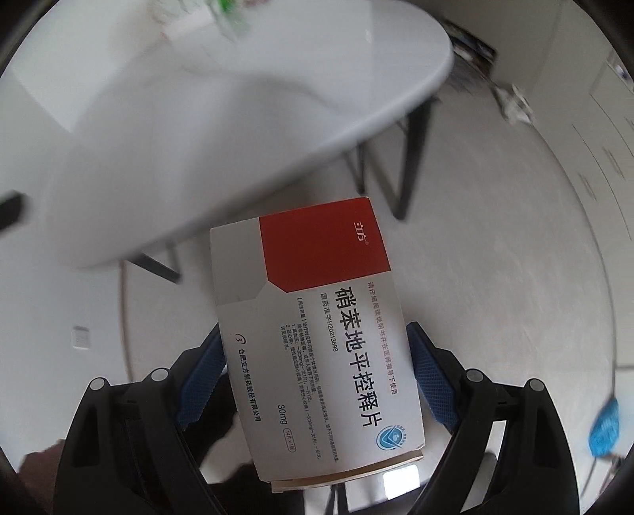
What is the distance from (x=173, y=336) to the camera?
35.48 inches

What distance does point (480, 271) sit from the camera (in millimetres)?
863

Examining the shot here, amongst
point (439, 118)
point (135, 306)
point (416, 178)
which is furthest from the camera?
point (439, 118)

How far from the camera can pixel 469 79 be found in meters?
1.19

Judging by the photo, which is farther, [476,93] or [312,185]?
[476,93]

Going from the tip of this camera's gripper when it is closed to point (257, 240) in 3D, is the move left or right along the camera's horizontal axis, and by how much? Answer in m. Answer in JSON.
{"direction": "left", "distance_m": 0.027}

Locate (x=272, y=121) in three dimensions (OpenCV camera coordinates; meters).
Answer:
(-0.045, -0.143, 0.215)

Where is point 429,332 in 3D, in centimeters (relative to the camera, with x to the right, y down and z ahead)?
(42.7, 26.6, 83.0)

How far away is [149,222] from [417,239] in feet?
3.04

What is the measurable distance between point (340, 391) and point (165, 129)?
342 millimetres

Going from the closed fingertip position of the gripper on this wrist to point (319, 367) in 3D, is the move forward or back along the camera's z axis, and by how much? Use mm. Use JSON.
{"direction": "back", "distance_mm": 39}

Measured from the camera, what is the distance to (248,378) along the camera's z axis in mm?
89

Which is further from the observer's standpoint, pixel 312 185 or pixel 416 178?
pixel 312 185

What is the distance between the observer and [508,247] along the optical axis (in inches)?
34.26

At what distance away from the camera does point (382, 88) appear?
0.22 m

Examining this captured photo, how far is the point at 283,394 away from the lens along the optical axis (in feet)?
0.29

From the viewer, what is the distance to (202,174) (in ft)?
0.68

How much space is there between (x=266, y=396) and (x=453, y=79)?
2.05 meters

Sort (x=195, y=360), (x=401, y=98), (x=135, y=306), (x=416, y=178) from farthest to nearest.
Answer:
(x=135, y=306) > (x=416, y=178) > (x=401, y=98) > (x=195, y=360)

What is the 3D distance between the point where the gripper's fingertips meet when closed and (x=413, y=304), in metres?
0.83

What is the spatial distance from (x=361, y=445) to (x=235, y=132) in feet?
0.89

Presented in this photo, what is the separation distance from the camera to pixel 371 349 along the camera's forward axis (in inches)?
3.64

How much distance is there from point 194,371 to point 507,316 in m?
1.14

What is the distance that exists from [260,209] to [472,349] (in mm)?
1068

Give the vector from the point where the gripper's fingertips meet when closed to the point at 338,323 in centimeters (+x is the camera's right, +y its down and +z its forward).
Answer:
(0.8, -1.2, -3.4)

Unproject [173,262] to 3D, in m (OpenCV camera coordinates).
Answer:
(-0.664, -0.001, 1.002)

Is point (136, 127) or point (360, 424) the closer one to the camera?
point (360, 424)
